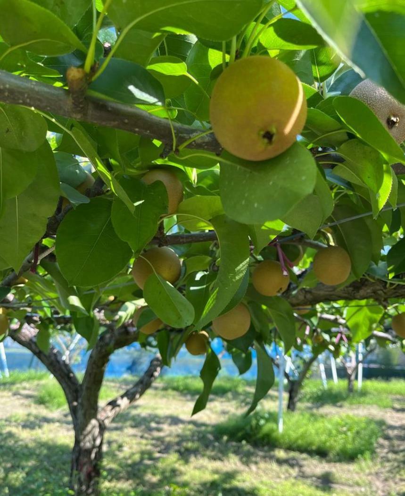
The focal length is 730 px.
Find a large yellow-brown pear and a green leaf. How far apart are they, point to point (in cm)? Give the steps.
Large yellow-brown pear: at (257, 108), depth ≈ 64.6 cm
Green leaf: at (227, 265), depth ≈ 75.6 cm
Offset in the image plane ≈ 14.4 cm
Depth offset = 75.6 − 64.6 = 11.0 cm
Straight-line distance = √(offset in the image plane² + depth offset²) = √(14.4² + 11.0²) = 18.1 cm
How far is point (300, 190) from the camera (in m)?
0.64
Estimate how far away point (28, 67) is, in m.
0.71
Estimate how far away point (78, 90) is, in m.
0.65
